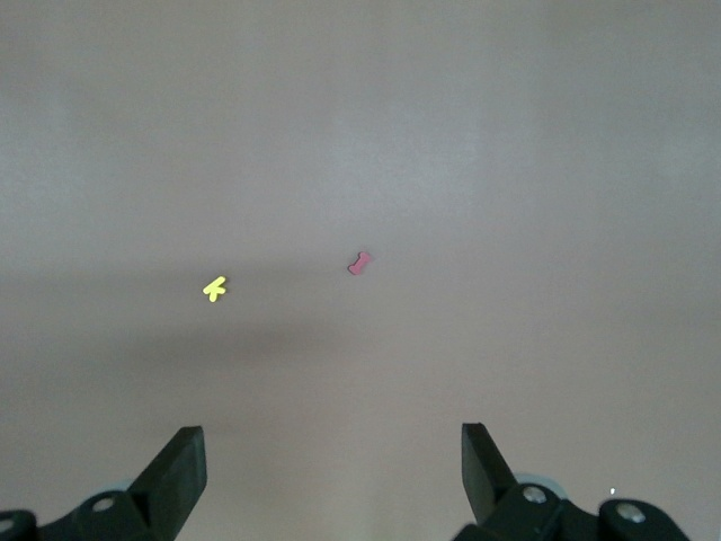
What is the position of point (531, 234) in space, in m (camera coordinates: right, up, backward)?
(0.241, 0.053, -0.622)

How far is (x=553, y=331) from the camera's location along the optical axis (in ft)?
2.115

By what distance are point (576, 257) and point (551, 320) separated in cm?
9.9

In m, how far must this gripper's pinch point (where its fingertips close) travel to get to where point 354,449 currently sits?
0.525

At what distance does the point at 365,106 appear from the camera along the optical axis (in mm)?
582

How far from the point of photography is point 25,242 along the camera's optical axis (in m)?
0.570

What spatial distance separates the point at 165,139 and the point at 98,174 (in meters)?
0.098

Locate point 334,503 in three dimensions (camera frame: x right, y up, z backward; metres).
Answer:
(-0.044, -0.350, -0.657)

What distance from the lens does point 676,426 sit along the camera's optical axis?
0.680 m

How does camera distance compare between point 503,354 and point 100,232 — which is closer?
point 100,232

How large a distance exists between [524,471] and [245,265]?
1.729 feet

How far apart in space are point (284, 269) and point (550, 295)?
0.386 m

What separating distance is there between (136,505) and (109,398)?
0.590 m

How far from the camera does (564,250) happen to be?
0.629 meters

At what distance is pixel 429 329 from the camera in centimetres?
63.1

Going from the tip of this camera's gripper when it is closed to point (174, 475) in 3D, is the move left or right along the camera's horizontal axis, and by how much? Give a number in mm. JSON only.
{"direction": "left", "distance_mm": 44}

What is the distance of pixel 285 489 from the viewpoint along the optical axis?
647mm

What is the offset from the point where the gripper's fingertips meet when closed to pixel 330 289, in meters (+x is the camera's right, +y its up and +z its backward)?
(-0.034, 0.036, -0.448)

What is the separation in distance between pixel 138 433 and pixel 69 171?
0.370 meters

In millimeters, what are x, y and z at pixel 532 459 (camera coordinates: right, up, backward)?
(262, -289, -670)

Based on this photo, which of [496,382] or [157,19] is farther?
[496,382]

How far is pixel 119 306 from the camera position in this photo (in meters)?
0.591

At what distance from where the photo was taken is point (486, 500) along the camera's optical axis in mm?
123

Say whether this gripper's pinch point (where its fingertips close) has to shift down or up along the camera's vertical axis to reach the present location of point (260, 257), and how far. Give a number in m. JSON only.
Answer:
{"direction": "up", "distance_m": 0.080}

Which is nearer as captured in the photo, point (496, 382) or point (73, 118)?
point (73, 118)
